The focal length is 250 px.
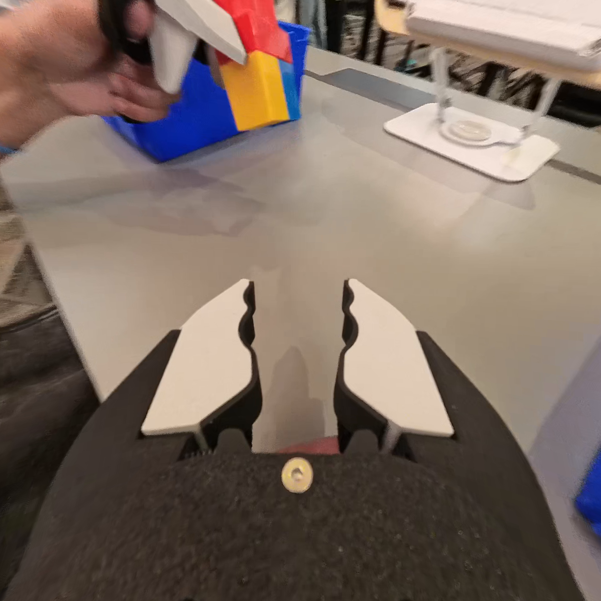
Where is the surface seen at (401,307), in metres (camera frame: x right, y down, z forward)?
(0.088, 0.006, 0.221)

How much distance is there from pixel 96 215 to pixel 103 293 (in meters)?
0.121

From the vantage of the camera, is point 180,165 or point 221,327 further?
point 180,165

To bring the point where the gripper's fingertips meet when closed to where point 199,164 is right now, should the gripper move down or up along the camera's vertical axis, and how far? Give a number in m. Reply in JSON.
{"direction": "up", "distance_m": 0.179}

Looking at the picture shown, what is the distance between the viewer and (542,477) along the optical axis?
0.153 meters

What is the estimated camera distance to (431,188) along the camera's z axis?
325 millimetres

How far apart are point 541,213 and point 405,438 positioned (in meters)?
0.379

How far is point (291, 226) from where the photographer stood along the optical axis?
0.279m

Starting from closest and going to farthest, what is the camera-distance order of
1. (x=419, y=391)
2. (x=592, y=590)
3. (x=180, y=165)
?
(x=419, y=391)
(x=592, y=590)
(x=180, y=165)

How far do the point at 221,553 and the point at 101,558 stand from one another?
19 mm

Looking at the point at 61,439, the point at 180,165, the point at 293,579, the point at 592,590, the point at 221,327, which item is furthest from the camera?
the point at 180,165

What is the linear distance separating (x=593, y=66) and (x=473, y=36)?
11.3cm

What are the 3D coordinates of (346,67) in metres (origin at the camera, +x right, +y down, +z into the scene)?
(0.110, -0.556, 0.602)

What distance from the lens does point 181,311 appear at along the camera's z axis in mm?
214

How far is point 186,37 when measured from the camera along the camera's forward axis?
159mm

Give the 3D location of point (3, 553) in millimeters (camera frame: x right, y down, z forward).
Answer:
(-209, 178, 177)

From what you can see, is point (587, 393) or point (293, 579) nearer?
point (293, 579)

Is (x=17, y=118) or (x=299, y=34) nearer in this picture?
(x=17, y=118)

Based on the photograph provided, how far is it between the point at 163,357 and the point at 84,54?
10.46 inches

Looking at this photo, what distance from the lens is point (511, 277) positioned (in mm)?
243

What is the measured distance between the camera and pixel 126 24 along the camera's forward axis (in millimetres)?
159

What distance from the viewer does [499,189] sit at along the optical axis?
0.326 m

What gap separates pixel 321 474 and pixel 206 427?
0.030 metres

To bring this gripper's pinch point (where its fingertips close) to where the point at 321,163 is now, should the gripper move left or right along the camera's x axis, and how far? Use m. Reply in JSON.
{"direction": "right", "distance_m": 0.031}

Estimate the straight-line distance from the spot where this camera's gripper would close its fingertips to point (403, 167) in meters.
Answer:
0.311

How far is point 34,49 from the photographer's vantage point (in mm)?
191

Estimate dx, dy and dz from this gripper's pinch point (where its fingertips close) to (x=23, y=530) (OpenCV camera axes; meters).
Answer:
(-0.207, 0.182, 0.046)
